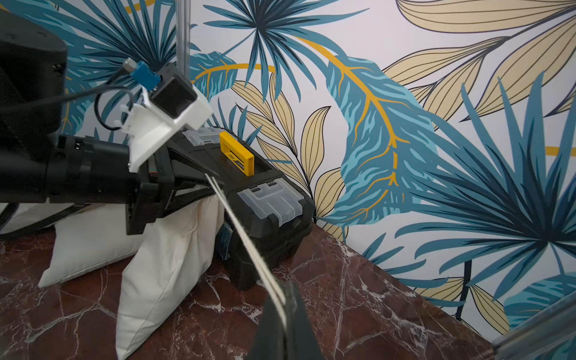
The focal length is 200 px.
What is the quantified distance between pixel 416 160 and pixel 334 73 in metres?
0.289

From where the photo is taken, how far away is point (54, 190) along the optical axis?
0.543ft

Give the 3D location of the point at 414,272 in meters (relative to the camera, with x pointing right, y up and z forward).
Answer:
(0.372, -0.252, 0.573)

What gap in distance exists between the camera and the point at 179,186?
225mm

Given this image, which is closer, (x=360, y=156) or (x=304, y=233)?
(x=304, y=233)

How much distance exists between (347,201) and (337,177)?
7.7 cm

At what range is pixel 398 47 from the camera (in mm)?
446

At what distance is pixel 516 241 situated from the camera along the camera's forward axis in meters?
0.441

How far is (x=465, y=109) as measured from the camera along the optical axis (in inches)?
16.59

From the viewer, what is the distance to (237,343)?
0.367 m

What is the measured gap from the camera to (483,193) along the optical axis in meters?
0.446

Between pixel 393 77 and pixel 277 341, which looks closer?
pixel 277 341

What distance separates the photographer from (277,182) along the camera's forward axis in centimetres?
47.8

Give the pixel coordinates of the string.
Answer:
[246, 239]

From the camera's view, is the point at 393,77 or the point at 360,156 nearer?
the point at 393,77

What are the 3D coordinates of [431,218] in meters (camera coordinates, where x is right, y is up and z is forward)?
(0.375, -0.097, 0.512)

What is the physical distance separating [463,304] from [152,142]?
2.518 ft

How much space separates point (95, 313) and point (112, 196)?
11.88 inches
